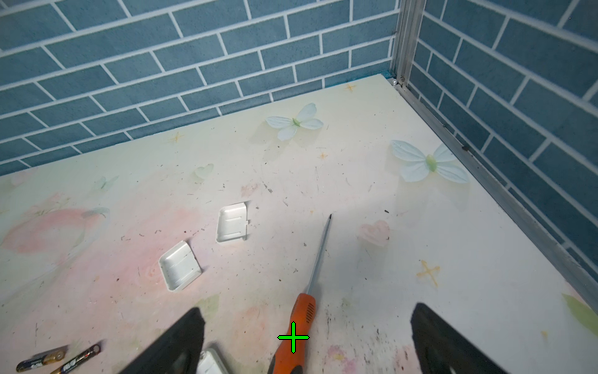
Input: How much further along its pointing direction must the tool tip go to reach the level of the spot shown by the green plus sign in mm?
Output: 53
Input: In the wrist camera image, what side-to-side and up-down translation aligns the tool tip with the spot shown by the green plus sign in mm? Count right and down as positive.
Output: (-8, 101)
